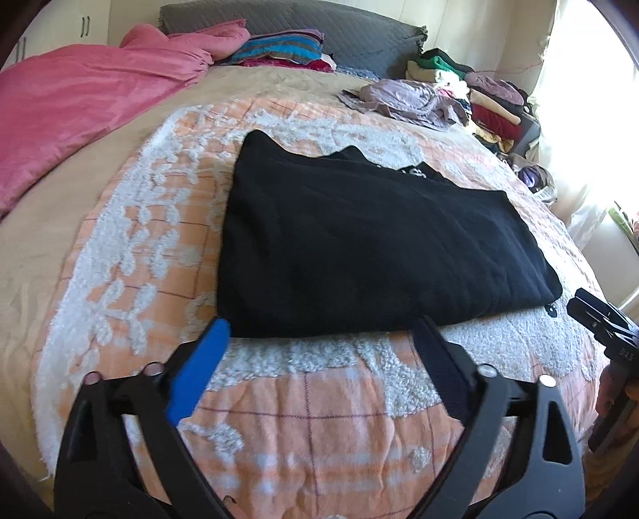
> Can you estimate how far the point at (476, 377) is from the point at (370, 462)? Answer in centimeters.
10 cm.
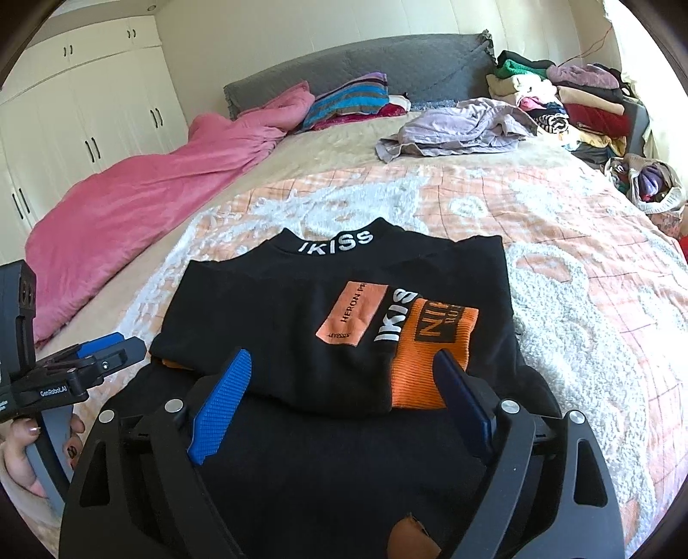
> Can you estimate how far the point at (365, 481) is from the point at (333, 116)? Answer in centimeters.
172 cm.
